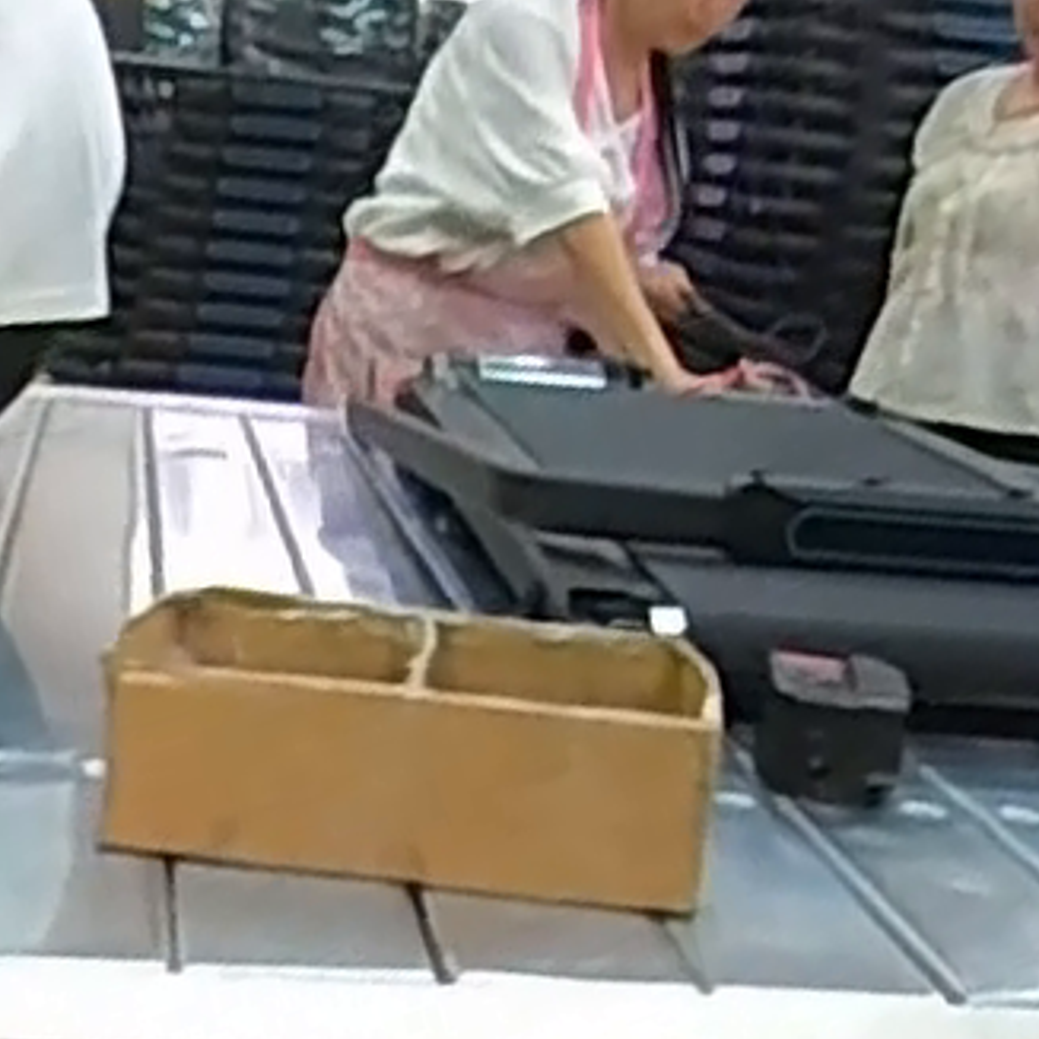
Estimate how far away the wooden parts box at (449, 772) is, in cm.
94.2
